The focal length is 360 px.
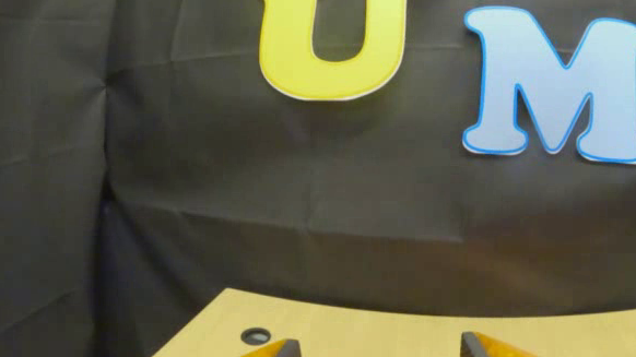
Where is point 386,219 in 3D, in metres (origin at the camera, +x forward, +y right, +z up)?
(0.650, 0.129, -0.090)

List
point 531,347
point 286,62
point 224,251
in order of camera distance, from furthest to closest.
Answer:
1. point 224,251
2. point 286,62
3. point 531,347

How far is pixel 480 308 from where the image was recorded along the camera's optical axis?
0.616m

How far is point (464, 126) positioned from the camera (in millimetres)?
576

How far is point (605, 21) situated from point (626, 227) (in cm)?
47.8

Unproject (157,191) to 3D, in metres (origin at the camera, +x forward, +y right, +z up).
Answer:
(0.821, -0.409, -0.036)

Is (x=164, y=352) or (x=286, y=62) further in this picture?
(x=286, y=62)

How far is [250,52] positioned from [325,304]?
0.631m

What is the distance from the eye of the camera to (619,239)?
0.488m

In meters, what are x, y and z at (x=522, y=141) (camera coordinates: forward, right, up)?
(0.543, 0.363, 0.078)

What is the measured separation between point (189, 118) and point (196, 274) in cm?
43.3

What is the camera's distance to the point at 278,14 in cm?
65.3

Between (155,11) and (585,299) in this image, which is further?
(155,11)

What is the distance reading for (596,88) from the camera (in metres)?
0.470

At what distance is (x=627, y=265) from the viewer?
0.485 m

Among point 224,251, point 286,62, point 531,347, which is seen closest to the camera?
point 531,347

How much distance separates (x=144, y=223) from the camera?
33.77 inches

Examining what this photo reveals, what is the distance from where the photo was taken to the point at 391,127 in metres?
0.620

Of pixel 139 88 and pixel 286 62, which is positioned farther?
pixel 139 88

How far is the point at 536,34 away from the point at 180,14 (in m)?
0.795

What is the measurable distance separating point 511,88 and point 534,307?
505 millimetres

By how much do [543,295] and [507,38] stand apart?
584 mm

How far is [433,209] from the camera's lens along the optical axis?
0.619 meters
